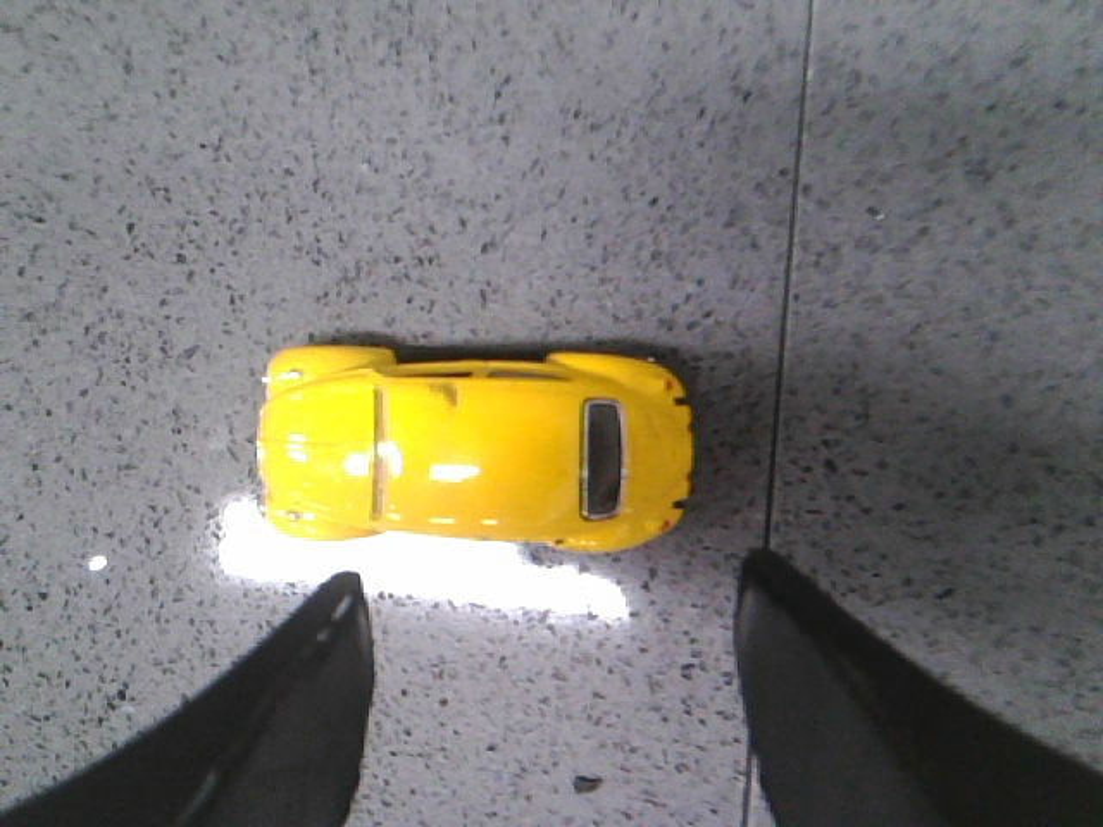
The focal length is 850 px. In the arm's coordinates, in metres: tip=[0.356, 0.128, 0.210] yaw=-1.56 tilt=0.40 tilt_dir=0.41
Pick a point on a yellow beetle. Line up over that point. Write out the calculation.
Yellow beetle: pixel (564, 452)
Where the gripper would land: (620, 538)
Offset right in the image ~ -0.011 m
Offset up in the image ~ 0.020 m
Image right, in the arm's axes = (cos(yaw), sin(yaw)) = (cos(-1.56), sin(-1.56)) = (0.011, -1.000)
Image up, in the arm's axes = (-sin(yaw), cos(yaw)) = (1.000, 0.011)
Move = offset right * image right + offset up * image up = -0.011 * (0.011, -1.000) + 0.020 * (1.000, 0.011) = (0.020, 0.011) m
New position = tip + move = (0.356, 0.128) + (0.020, 0.011) = (0.376, 0.139) m
Length of the move = sqrt(0.020**2 + 0.011**2) = 0.023 m
Lined up before moving (within 0.02 m)? 0.023 >= 0.02, so no
